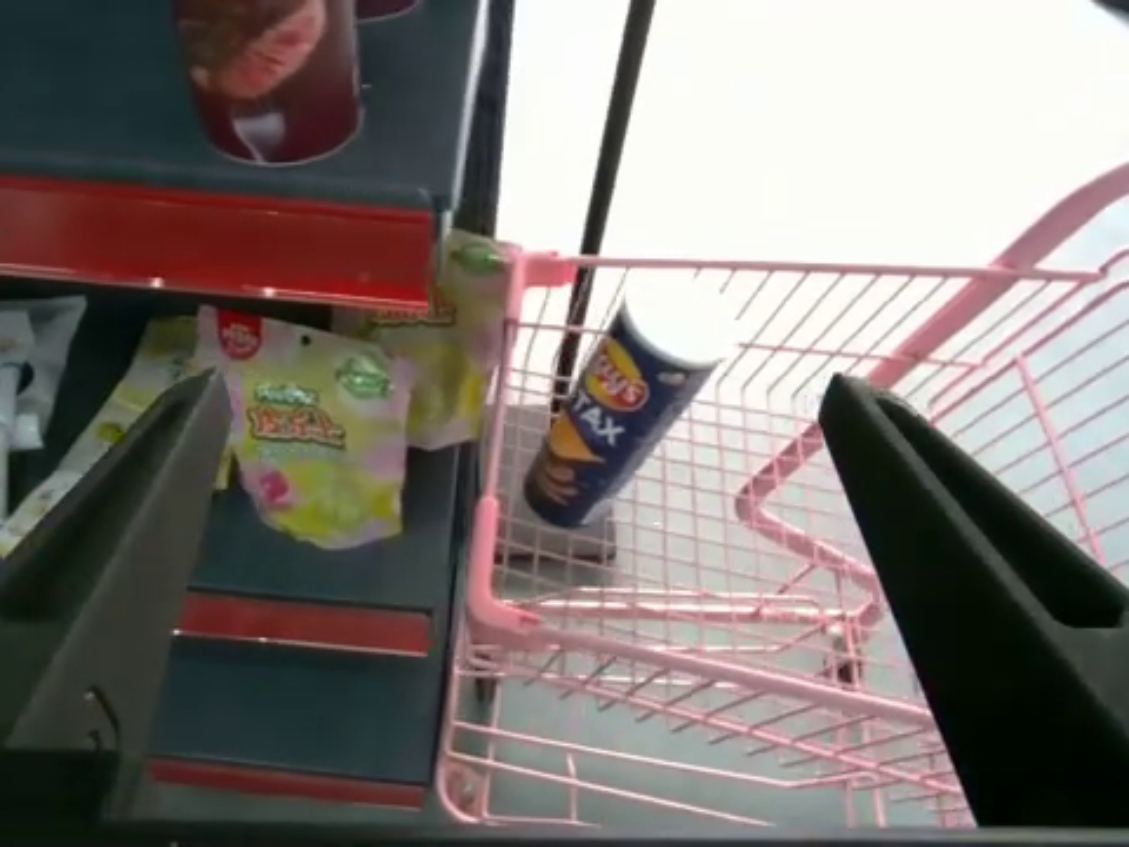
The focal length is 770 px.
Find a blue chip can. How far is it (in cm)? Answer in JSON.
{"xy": [666, 342], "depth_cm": 41.9}
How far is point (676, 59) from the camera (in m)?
2.234
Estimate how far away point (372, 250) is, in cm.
30.0
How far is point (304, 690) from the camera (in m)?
0.982
